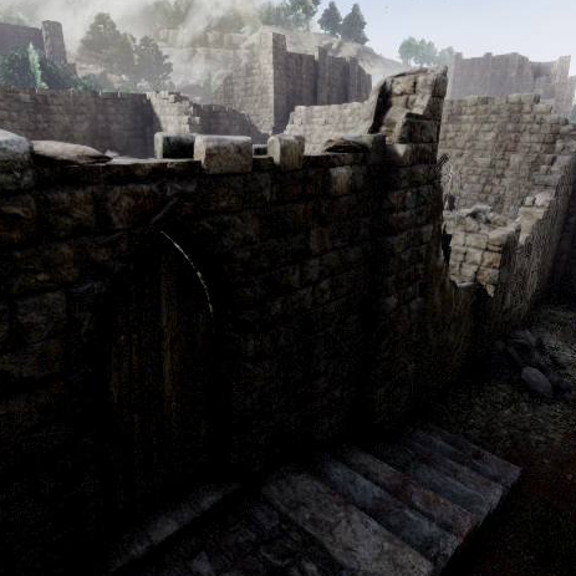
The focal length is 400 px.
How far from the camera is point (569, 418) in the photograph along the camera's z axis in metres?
10.3

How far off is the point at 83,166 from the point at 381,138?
433 centimetres

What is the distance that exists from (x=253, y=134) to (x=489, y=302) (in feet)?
72.3

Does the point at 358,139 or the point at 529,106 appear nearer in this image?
the point at 358,139

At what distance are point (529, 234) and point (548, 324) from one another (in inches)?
166

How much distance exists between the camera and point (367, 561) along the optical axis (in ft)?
16.8

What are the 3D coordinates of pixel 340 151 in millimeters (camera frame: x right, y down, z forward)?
(763, -2009, 5653)

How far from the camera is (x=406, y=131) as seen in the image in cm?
587

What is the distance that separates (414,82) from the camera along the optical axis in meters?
6.55

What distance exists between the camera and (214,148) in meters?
3.81

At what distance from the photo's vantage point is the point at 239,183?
4.26 m

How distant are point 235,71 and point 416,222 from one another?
29.1m

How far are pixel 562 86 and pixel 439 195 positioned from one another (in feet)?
270

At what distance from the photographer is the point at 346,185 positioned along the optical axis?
551 centimetres

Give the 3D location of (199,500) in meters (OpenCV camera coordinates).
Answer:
(-1.18, 2.83, 5.64)

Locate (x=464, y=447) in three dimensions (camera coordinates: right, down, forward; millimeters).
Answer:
(3893, 3468, 9066)

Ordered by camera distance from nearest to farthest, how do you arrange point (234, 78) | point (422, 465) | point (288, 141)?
point (288, 141) → point (422, 465) → point (234, 78)

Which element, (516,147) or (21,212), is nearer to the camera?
(21,212)

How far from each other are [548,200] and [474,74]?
6998cm

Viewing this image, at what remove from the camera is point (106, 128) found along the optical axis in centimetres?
2117

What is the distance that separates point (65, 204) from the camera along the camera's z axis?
311 cm

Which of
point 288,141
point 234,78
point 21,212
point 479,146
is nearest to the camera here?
point 21,212

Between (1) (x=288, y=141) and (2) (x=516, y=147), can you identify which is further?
(2) (x=516, y=147)
